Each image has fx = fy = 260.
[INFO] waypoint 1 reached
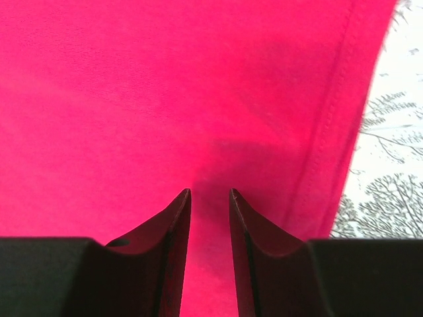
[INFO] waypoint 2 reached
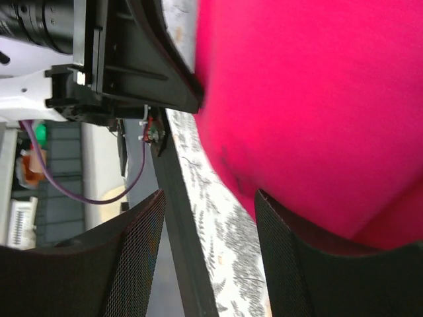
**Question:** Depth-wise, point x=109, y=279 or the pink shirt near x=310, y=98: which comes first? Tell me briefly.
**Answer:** Point x=109, y=279 is closer.

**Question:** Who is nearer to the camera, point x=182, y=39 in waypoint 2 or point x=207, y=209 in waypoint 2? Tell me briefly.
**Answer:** point x=207, y=209 in waypoint 2

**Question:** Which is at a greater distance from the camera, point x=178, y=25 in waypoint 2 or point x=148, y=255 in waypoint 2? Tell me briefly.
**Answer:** point x=178, y=25 in waypoint 2

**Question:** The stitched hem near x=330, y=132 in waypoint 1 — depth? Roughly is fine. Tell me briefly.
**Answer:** About 0.13 metres from the camera.

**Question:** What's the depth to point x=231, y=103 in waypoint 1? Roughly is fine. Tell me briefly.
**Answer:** 0.14 metres.

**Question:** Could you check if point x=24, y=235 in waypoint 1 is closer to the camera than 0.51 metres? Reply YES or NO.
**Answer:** YES

